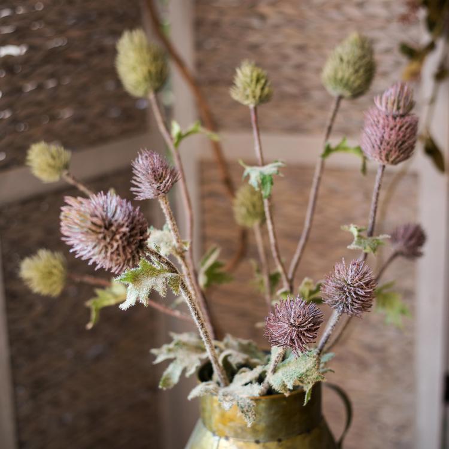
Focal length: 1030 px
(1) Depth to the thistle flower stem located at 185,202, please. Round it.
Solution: About 97 centimeters
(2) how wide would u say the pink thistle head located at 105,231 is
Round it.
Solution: About 5 centimeters
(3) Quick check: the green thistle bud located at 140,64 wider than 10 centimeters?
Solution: No
